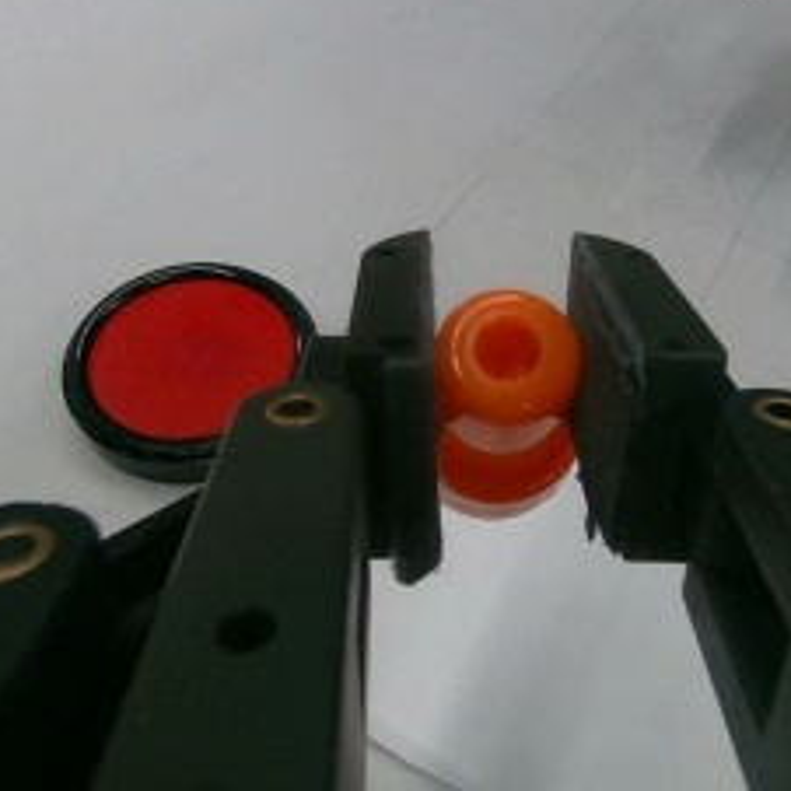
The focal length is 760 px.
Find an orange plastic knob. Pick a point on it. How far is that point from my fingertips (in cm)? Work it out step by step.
Where the fingertips would meet: at (481, 338), depth: about 10.8 cm
Orange plastic knob: at (505, 337), depth: about 10.5 cm
Ahead = object depth - fingertip depth = 10.5 - 10.8 = -0.3 cm
Right of the fingertips: about 0.3 cm
Down from the fingertips: about 0.0 cm
Total distance = sqrt(ahead^2 + right^2 + down^2) = sqrt((-0.3)^2 + 0.3^2 + 0.0^2) = 0.4 cm
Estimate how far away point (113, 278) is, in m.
0.24
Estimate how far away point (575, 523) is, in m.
0.20
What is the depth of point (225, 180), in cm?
27.0
